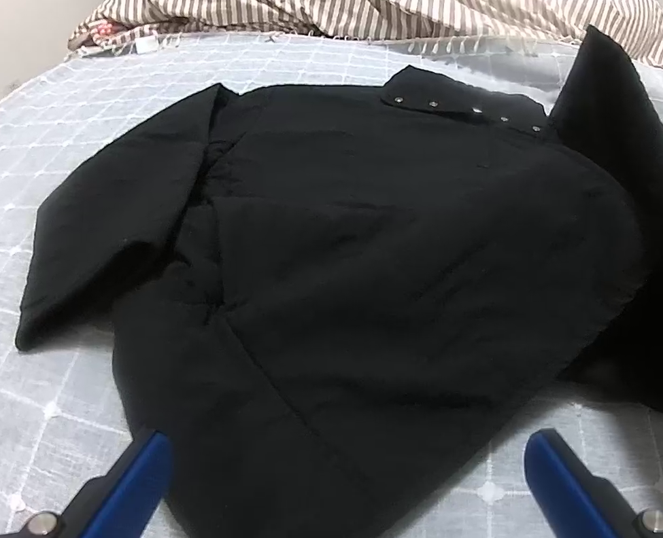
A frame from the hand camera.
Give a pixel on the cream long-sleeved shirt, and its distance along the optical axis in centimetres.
Not in the image.
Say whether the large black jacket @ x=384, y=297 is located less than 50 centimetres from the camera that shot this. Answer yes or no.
Yes.
